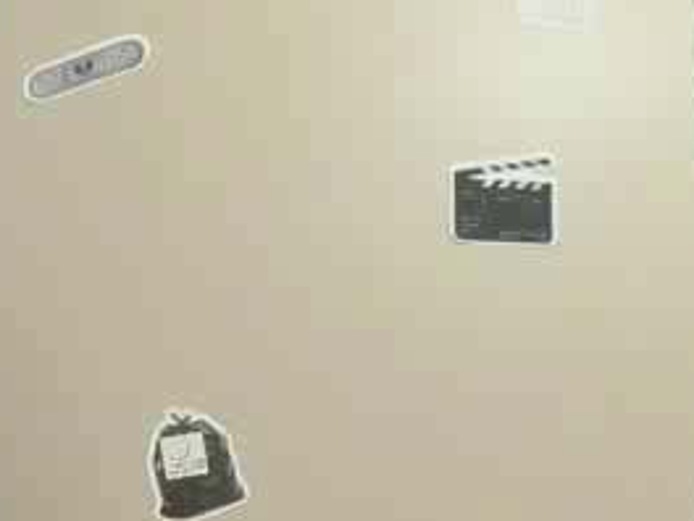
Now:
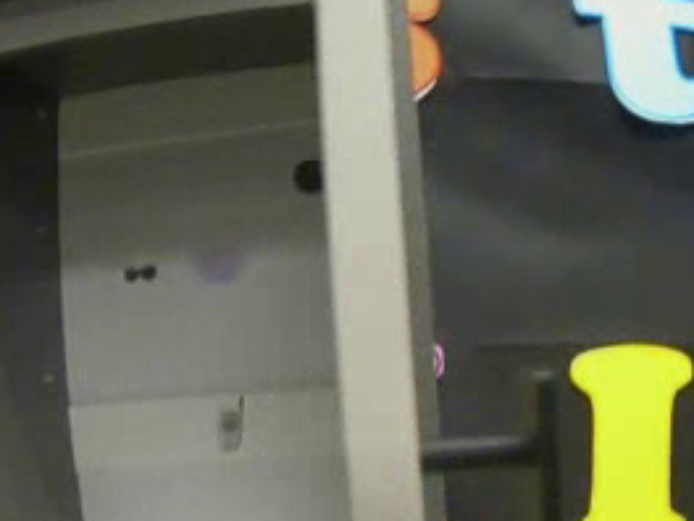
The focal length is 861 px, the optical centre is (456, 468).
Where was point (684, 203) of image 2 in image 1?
out of view
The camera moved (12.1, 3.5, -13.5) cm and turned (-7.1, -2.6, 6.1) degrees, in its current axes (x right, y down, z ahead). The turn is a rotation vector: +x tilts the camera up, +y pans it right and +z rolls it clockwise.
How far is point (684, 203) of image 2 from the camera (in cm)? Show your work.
In image 1: out of view, so can't triangulate
Depth ≈ 94.0 cm
